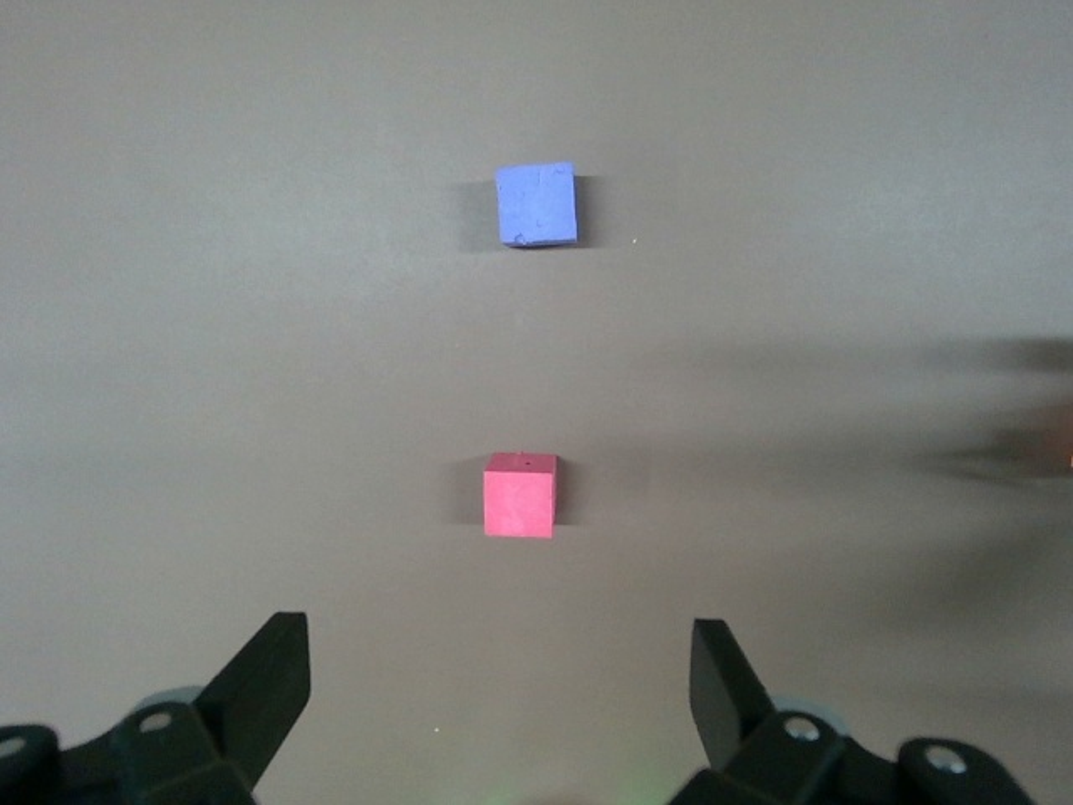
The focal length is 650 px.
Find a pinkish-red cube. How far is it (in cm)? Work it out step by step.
Location: (520, 497)
Edges: (521, 453), (521, 537)
Size in pixels = 537 - 453 = 84 px
Real size ≈ 7.6 cm
Distance from the camera = focal length * real size / size in pixels = 650 * 7.6 / 84 = 58.8 cm
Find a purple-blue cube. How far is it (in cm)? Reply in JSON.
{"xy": [539, 205], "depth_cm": 50.9}
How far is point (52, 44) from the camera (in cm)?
56.4
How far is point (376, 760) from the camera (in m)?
0.690
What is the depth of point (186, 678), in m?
0.683
